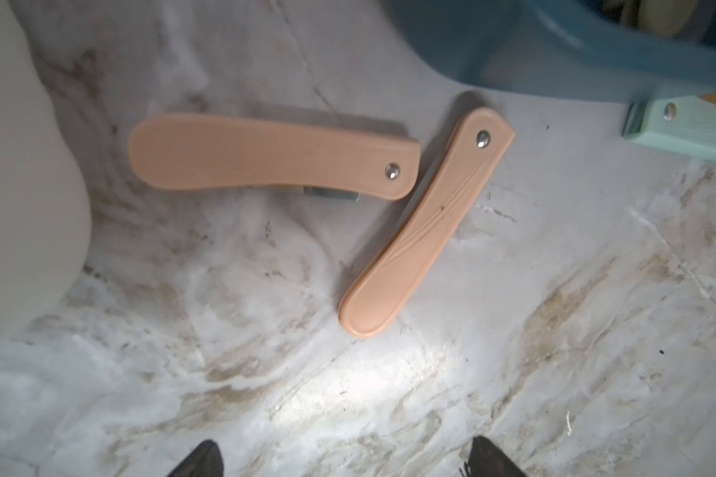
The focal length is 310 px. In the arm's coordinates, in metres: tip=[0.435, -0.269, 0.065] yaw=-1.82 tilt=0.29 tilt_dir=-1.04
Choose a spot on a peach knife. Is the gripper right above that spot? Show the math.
Peach knife: at (382, 288)
Where the gripper would land: (323, 368)
Offset right in the image ≈ 0.024 m
Offset up in the image ≈ 0.037 m
Image right, in the arm's axes = (cos(yaw), sin(yaw)) = (cos(-1.82), sin(-1.82)) = (-0.247, -0.969)
Image up, in the arm's axes = (-sin(yaw), cos(yaw)) = (0.969, -0.247)
Move = offset right * image right + offset up * image up = 0.024 * (-0.247, -0.969) + 0.037 * (0.969, -0.247) = (0.030, -0.032) m
New position = tip + move = (0.435, -0.269) + (0.030, -0.032) = (0.465, -0.301) m
Distance to move = sqrt(0.030^2 + (-0.032)^2) = 0.044 m
Lined up (within 0.02 m)? 0.044 >= 0.02, so no
